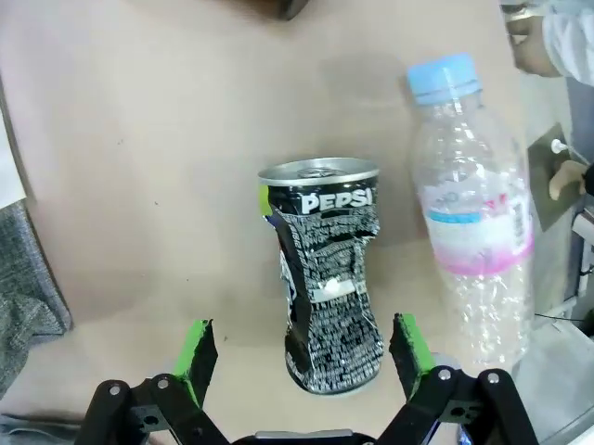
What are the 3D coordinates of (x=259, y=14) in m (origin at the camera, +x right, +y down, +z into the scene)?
(-0.018, -0.104, 0.138)

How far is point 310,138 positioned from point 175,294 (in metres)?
0.113

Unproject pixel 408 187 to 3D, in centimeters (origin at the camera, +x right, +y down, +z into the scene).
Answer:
(5.9, -2.2, 16.8)

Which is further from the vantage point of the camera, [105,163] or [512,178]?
[105,163]

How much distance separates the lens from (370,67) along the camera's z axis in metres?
0.149

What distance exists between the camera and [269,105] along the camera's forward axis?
0.152 m

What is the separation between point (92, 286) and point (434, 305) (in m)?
0.212

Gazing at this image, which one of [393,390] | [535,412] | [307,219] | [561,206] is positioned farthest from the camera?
[561,206]

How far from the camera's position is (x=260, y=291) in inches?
7.18

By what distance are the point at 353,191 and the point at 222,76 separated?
0.087 m

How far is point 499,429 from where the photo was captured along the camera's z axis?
0.230 ft

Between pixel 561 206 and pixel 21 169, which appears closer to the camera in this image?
pixel 21 169

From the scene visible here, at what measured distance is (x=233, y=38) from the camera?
141 mm

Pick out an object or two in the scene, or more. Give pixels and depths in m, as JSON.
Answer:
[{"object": "black can", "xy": [324, 279], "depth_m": 0.136}]

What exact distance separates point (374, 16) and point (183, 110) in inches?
4.19

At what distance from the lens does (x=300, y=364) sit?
0.493ft

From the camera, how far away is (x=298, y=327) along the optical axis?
0.151 meters

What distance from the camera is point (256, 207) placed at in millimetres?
168
